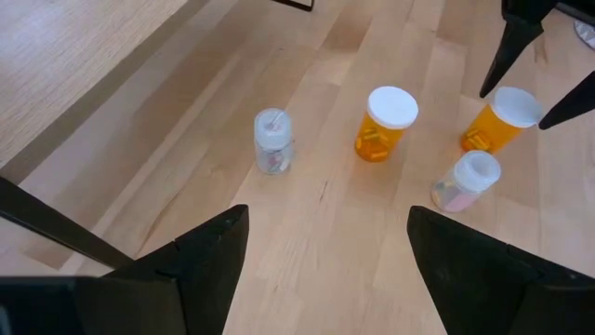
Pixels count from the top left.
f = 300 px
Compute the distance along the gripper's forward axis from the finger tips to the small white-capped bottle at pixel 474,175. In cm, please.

13.7 cm

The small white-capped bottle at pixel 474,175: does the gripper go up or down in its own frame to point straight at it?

down

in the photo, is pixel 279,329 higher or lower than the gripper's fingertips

lower

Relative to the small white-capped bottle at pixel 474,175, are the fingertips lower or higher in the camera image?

lower

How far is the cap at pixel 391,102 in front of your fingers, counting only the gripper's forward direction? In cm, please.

17.8 cm

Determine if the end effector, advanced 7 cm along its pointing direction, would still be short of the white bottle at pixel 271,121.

yes

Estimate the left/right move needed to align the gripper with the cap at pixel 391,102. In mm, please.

right 72 mm

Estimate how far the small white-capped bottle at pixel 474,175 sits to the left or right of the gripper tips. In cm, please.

right 13.5 cm

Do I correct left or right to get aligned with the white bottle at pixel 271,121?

left

